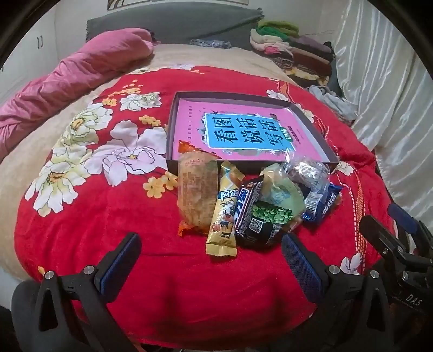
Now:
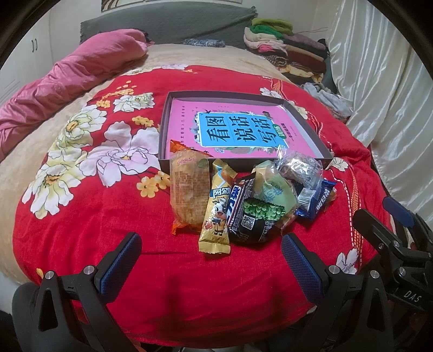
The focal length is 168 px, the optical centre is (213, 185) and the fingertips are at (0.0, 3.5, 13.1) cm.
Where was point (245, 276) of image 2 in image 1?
[251, 280]
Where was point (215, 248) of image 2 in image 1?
[222, 251]
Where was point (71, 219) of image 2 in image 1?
[75, 218]
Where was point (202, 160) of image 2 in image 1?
[211, 162]
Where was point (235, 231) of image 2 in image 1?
[242, 234]
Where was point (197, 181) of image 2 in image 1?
[205, 183]
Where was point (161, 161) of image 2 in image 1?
[168, 161]
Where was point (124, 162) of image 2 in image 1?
[130, 162]
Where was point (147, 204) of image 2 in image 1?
[154, 205]
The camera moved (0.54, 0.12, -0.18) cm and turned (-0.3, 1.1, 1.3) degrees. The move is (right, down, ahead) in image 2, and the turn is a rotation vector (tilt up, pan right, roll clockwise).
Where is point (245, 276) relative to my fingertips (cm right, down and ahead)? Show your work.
Same point in image 1: (251, 280)
Lens distortion: too large to triangulate
Estimated depth ≈ 16.1 cm
Right of the camera ≈ 3.5 cm
Down from the camera ≈ 10.0 cm
Offset = (right, down, depth) − fingertips = (3.5, 10.0, 16.1) − (0.0, 3.5, 13.1) = (3.5, 6.5, 3.0) cm
Between the fingers? no
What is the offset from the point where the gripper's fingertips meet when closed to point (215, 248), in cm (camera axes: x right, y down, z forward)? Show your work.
Same point in image 1: (222, 251)
Lens distortion: small
Without the rotation = (222, 251) rotated by (0.3, -1.1, -1.3) degrees = (220, 250)
Parallax in x = 220 − 215 = 5 px, too small to triangulate
Estimated depth ≈ 16.2 cm
Right of the camera ≈ 0.2 cm
Down from the camera ≈ 6.4 cm
Offset = (right, down, depth) − fingertips = (0.2, 6.4, 16.2) − (0.0, 3.5, 13.1) = (0.2, 2.9, 3.1) cm
Between the fingers? no
